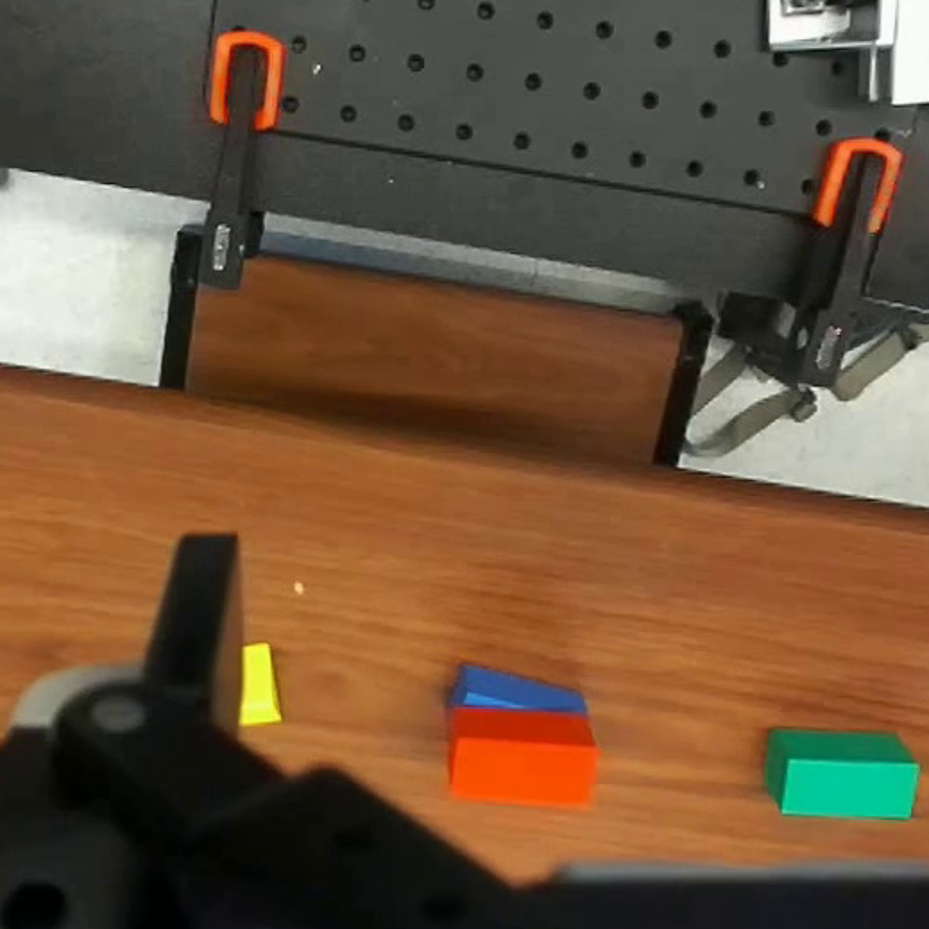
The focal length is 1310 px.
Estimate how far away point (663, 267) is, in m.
0.592
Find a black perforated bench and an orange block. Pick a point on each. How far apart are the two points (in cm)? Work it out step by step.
Black perforated bench: pixel (527, 49), depth ≈ 55.6 cm
Orange block: pixel (521, 756), depth ≈ 58.5 cm
Offset in the image plane ≈ 30.7 cm
Depth offset = 58.5 - 55.6 = 2.9 cm
Total distance = sqrt(offset in the image plane^2 + depth offset^2) = sqrt(30.7^2 + 2.9^2) = 30.8 cm
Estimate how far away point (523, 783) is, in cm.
58.6
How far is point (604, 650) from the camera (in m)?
0.619
